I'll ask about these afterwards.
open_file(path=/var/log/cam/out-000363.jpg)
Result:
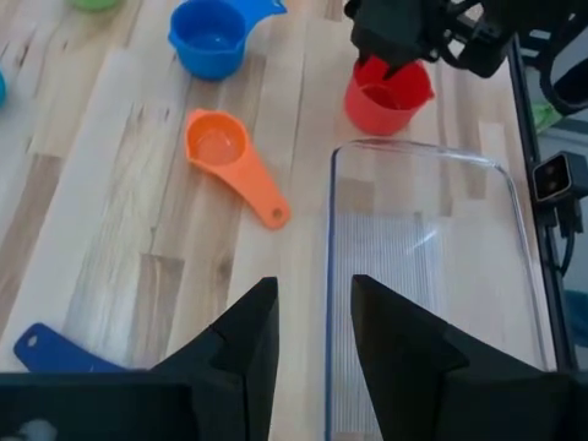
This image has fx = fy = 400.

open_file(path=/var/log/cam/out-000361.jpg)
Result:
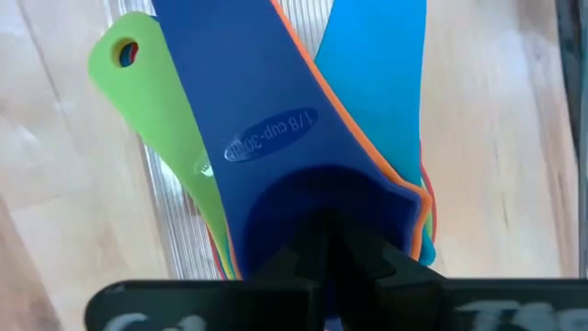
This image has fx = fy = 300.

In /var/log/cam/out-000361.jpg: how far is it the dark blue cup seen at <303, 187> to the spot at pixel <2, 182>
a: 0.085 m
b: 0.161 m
b

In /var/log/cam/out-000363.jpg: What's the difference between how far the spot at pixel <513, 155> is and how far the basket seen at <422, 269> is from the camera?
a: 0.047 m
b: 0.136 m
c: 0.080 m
c

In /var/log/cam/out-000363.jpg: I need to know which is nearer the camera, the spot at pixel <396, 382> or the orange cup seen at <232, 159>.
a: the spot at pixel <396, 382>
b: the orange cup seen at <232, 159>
a

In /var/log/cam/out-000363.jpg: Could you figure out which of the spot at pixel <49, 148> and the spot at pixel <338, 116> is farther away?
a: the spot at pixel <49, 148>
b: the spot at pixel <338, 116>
b

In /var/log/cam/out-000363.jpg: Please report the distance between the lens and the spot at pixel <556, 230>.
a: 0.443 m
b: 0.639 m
a

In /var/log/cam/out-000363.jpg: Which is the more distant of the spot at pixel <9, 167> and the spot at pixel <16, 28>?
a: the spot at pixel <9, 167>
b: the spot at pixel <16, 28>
b

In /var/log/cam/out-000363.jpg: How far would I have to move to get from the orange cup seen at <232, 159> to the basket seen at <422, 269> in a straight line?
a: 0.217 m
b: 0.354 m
a

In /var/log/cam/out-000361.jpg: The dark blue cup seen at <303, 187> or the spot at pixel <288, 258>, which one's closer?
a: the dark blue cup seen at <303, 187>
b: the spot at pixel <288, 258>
b

